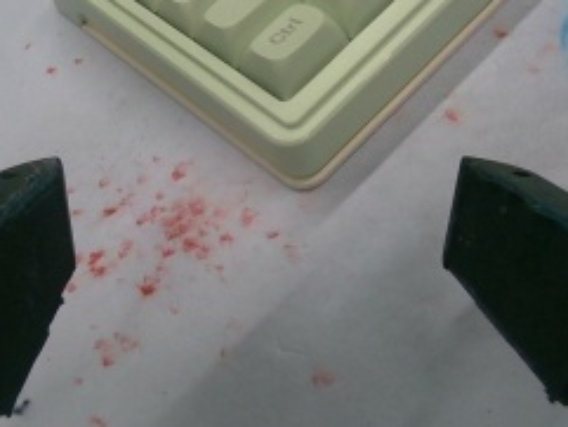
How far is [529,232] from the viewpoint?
3.58 inches

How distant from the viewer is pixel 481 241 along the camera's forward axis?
0.103 metres

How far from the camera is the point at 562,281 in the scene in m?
0.084

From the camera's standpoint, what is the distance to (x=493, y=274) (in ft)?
0.328

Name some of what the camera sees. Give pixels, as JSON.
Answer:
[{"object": "pale green keyboard", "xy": [288, 90]}, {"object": "white table", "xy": [394, 409]}]

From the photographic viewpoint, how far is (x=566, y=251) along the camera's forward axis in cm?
8.3

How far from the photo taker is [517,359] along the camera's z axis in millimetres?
156
